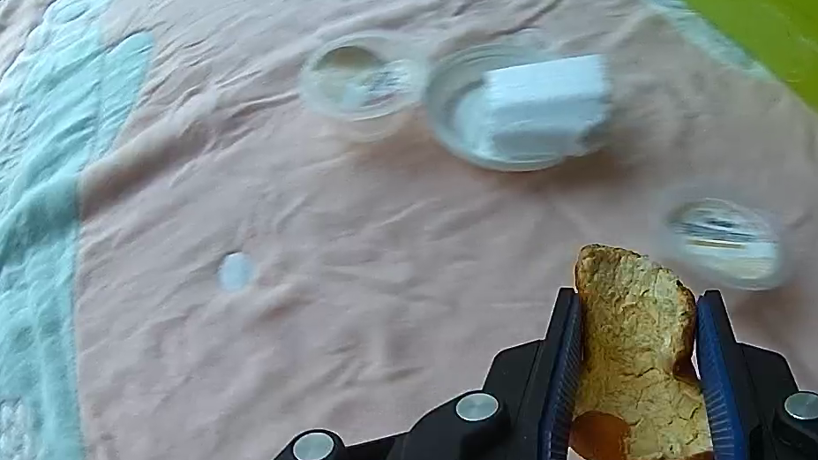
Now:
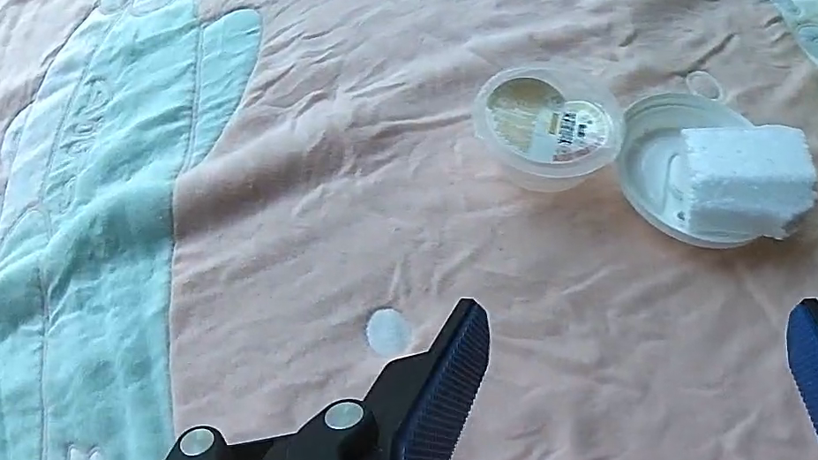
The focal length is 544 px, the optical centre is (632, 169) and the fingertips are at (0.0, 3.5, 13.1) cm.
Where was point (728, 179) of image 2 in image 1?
[522, 103]
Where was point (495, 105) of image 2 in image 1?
[319, 71]
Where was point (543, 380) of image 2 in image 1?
[359, 300]
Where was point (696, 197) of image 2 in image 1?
[494, 123]
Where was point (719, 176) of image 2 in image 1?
[514, 102]
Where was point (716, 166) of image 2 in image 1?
[512, 94]
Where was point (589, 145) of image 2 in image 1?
[395, 90]
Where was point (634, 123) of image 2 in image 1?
[452, 74]
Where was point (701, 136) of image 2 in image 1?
[505, 73]
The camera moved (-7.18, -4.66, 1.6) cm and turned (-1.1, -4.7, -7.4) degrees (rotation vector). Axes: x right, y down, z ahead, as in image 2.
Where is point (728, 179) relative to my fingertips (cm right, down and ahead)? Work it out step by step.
Same point in image 1: (522, 103)
Lens distortion: small
Corrected for the turn = (522, 103) rotated by (1.1, 4.7, 7.4) degrees = (577, 83)
Shift in x = 577 - 728 = -151 px
Pixels from centre = 577 - 632 = -55 px
Depth = (focal length * move right - pixels from centre * move ahead) / shift = (544 * (-7.18) - (-55) * 1.6) / (-151) = (-3905.92 - (-88)) / (-151) = -3817.92 / (-151) = 25.3 cm
Right of the camera = (x - centre x) * depth / focal length = (728 - 632) * 25.3 / 544 = 4.5 cm
Down from the camera = (y - centre y) * depth / focal length = (179 - 169) * 25.3 / 544 = 0.5 cm
From the fingertips = (right, down, depth) - fingertips = (4.5, 0.5, 25.3) - (0.0, 3.5, 13.1) = (4.5, -3.0, 12.2) cm
If I closed now, would that point be between the fingertips? no
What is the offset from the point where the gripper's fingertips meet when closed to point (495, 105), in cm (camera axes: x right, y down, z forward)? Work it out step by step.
Same point in image 1: (319, 71)
Lens distortion: too large to triangulate
Depth: about 24.4 cm
Right of the camera: about -6.3 cm
Down from the camera: about -3.0 cm
From the fingertips = (right, down, depth) - fingertips = (-6.3, -3.0, 24.4) - (0.0, 3.5, 13.1) = (-6.3, -6.5, 11.3) cm
If I closed now, would that point be between the fingertips? no
